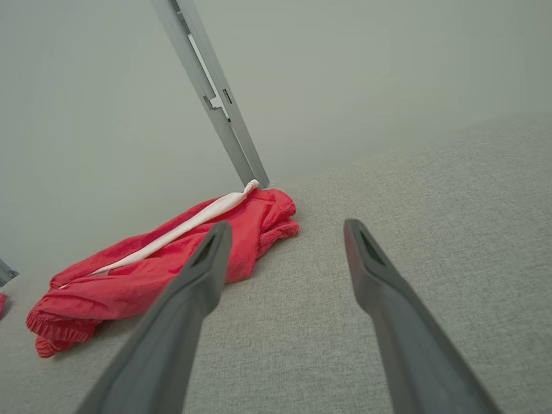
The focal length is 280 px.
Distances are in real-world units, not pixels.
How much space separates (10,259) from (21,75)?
2.366 feet

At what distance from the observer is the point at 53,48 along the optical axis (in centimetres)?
63.8

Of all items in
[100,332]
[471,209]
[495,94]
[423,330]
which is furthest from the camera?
[495,94]

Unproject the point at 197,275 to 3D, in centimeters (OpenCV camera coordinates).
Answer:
(-2.3, 2.0, 8.2)

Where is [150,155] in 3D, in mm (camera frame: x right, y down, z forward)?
(-341, -140, 769)

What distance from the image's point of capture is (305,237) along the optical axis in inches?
12.06

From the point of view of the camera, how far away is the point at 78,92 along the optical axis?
0.69m

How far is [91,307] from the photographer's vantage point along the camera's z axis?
10.19 inches

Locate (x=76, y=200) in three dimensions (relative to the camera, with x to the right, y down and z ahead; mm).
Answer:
(-613, -20, 863)

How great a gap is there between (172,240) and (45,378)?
0.18 meters

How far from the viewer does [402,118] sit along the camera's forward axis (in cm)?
66.6

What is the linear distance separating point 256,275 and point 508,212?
23.4cm

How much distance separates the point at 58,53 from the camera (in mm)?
645

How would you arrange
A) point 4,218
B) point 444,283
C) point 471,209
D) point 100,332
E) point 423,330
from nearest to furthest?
point 423,330 < point 444,283 < point 471,209 < point 100,332 < point 4,218

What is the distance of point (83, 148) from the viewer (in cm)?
76.9

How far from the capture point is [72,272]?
1.088 feet

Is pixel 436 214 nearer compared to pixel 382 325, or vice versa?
pixel 382 325

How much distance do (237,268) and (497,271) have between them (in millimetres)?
211

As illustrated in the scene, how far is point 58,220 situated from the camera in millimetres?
910

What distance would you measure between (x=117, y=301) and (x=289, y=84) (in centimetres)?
56.2

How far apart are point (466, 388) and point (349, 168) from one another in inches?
15.22

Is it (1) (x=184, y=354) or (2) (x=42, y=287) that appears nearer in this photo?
(1) (x=184, y=354)

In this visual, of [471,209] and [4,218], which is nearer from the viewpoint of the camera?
[471,209]
